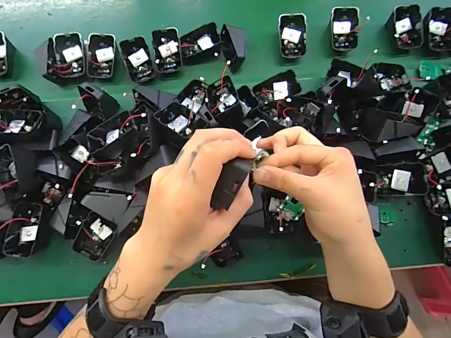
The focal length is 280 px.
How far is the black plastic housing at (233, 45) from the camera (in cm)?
47.3
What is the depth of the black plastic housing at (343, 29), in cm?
47.1
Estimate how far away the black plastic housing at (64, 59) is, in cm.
47.2
